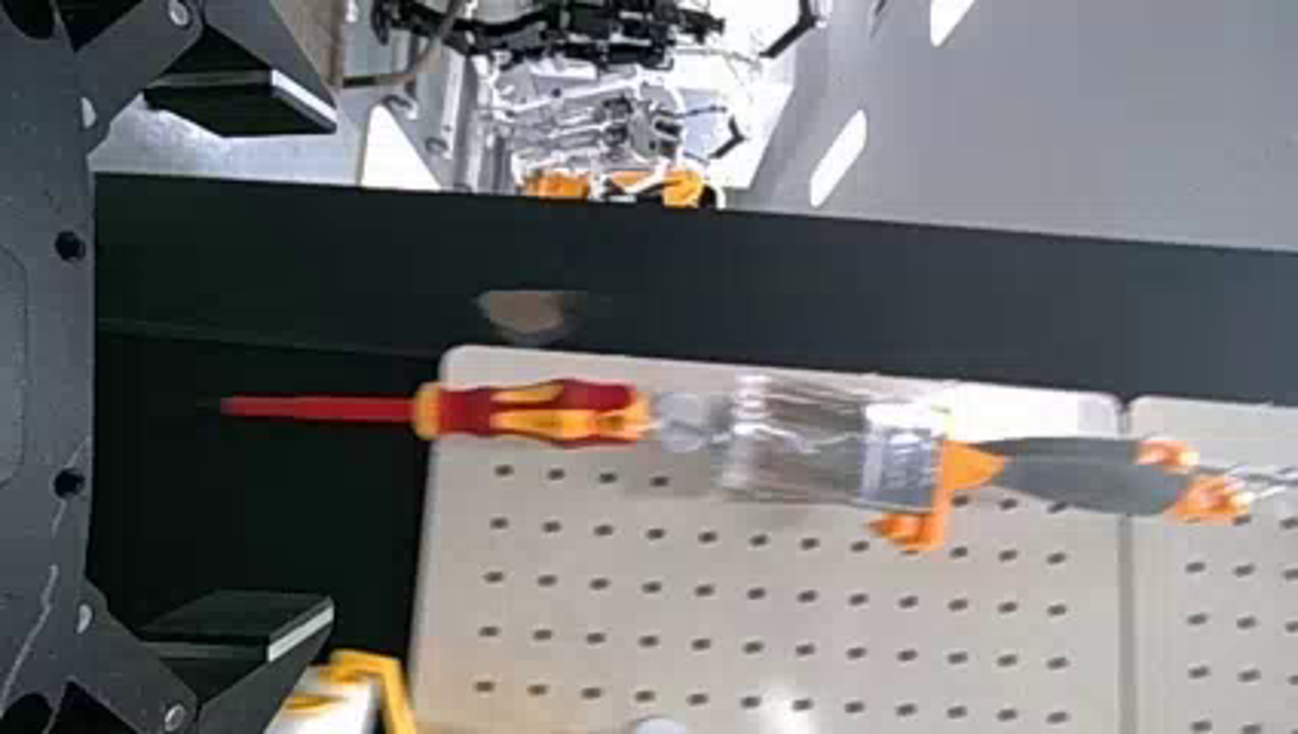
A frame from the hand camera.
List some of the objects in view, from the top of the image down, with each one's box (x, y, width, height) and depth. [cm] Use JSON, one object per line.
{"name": "white perforated board", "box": [413, 349, 707, 385], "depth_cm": 36.6}
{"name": "clear plastic package", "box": [658, 376, 291, 135], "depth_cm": 28.7}
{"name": "orange and gray tool", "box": [220, 379, 429, 68], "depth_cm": 28.8}
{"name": "yellow plastic part", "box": [413, 382, 28, 58], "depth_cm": 29.3}
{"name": "white perforated board", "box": [1133, 398, 165, 336], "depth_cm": 38.0}
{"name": "yellow plastic part", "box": [324, 651, 92, 83], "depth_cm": 34.0}

